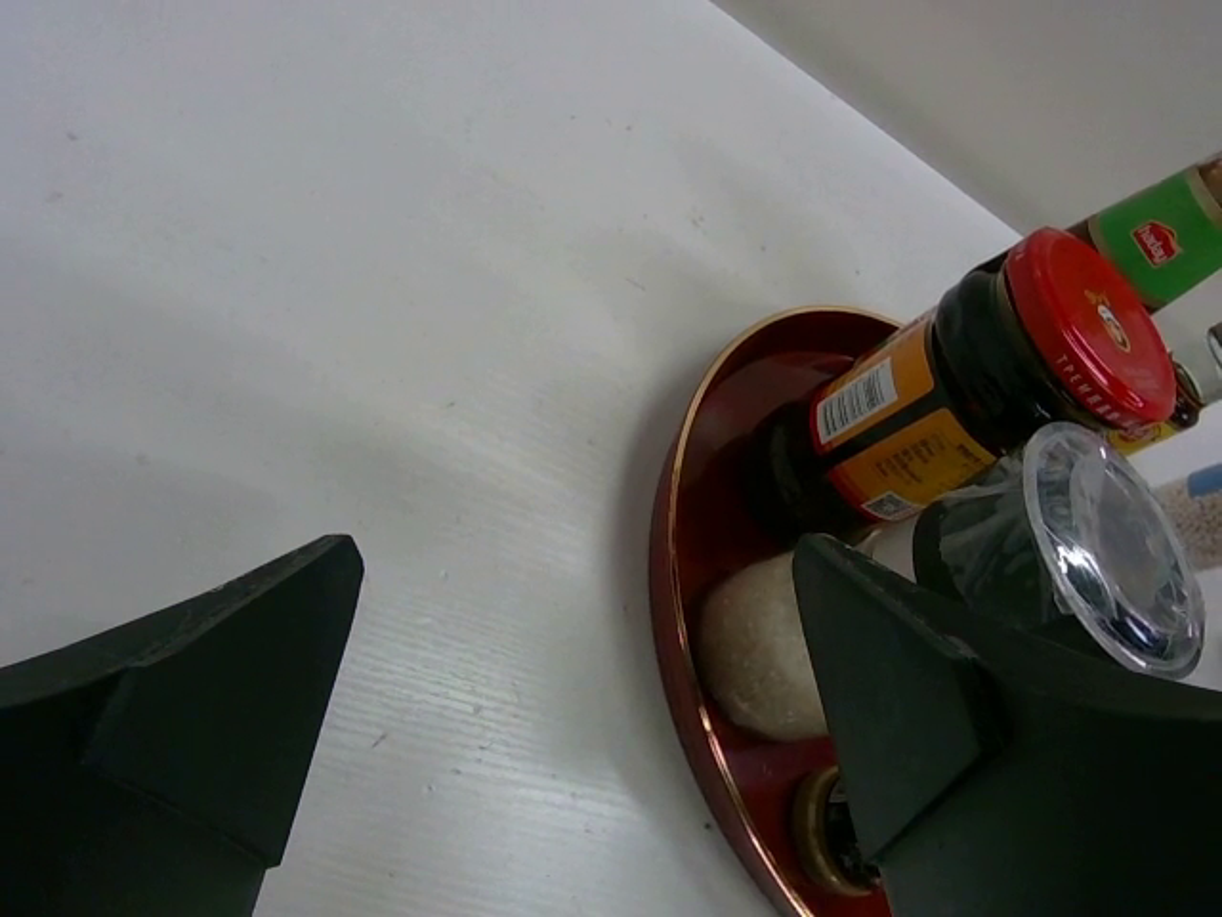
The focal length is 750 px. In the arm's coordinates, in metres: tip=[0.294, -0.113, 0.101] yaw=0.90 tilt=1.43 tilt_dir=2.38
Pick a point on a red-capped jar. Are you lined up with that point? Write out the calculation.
Red-capped jar: at (1041, 339)
Going straight down, the gripper lands at: (422, 658)
Error right in the image ≈ 0.118 m
Error up in the image ≈ 0.070 m
Image right, in the arm's axes = (cos(yaw), sin(yaw)) = (cos(0.90), sin(0.90)) = (0.622, 0.783)
Image up, in the arm's axes = (-sin(yaw), cos(yaw)) = (-0.783, 0.622)
Move = error right × image right + error up × image up = 0.118 × (0.622, 0.783) + 0.070 × (-0.783, 0.622) = (0.019, 0.136) m
Goal = tip + move = (0.294, -0.113) + (0.019, 0.136) = (0.313, 0.023) m
Distance to move = √(0.019² + 0.136²) = 0.137 m
Lined up (within 0.02 m)? 0.137 ≥ 0.02, so no
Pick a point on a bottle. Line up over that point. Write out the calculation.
Bottle: at (1159, 237)
Going straight down, the gripper lands at: (422, 658)
Error right in the image ≈ 0.185 m
Error up in the image ≈ 0.130 m
Image right, in the arm's axes = (cos(yaw), sin(yaw)) = (cos(0.90), sin(0.90)) = (0.622, 0.783)
Image up, in the arm's axes = (-sin(yaw), cos(yaw)) = (-0.783, 0.622)
Move = error right × image right + error up × image up = 0.185 × (0.622, 0.783) + 0.130 × (-0.783, 0.622) = (0.013, 0.226) m
Goal = tip + move = (0.294, -0.113) + (0.013, 0.226) = (0.307, 0.113) m
Distance to move = √(0.013² + 0.226²) = 0.226 m
Lined up already (within 0.02 m)? 0.226 ≥ 0.02, so no
